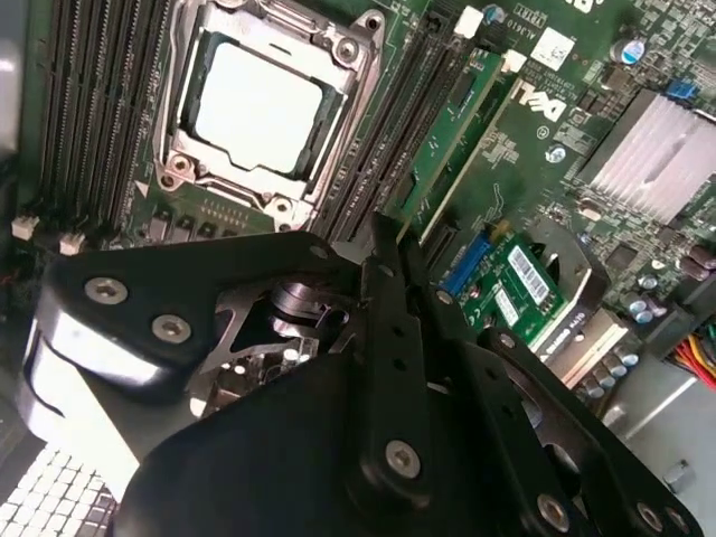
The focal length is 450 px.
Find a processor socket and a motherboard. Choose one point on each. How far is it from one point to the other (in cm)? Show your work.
Processor socket: pixel (272, 83), depth ≈ 17.0 cm
Motherboard: pixel (533, 137), depth ≈ 18.6 cm
Difference in the image plane ≈ 10.8 cm
Depth difference = 18.6 - 17.0 = 1.6 cm
Distance = √(difference in the image plane² + depth difference²) = √(10.8² + 1.6²) = 10.9 cm
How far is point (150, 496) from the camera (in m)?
0.054
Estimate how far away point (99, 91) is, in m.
0.176
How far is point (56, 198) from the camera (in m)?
0.199
